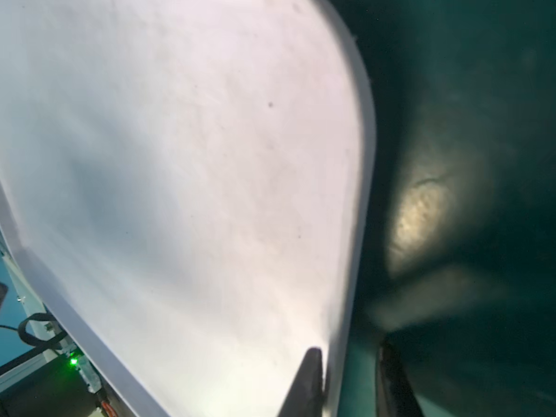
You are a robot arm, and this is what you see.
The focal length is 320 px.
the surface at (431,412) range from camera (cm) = 9
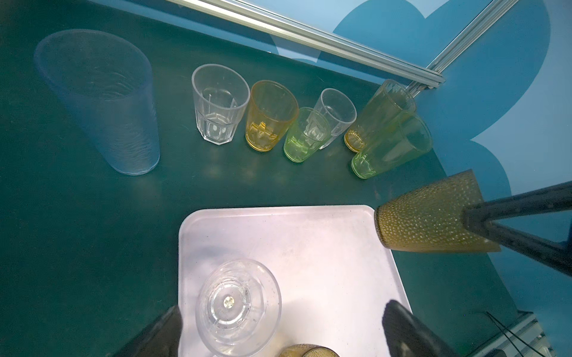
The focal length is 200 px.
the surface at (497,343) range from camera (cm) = 43
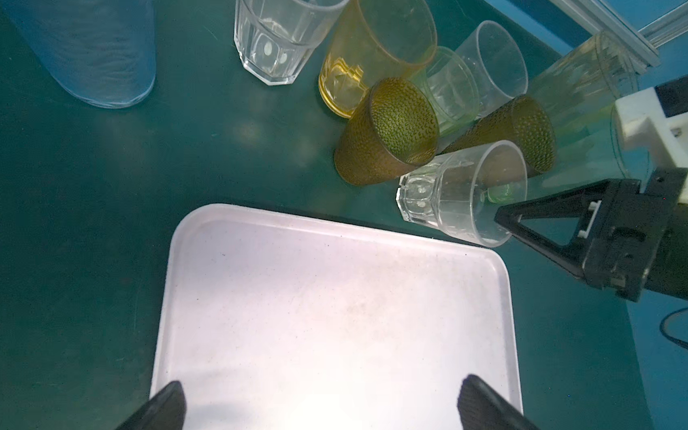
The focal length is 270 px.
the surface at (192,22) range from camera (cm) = 24
